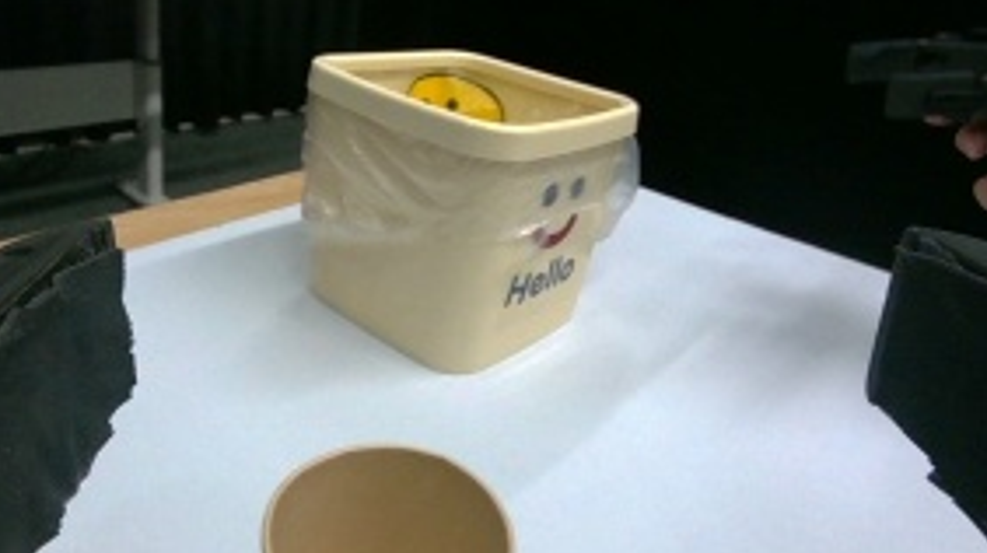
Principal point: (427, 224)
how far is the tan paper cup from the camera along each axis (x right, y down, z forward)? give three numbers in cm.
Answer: [-1.4, 10.8, 26.6]
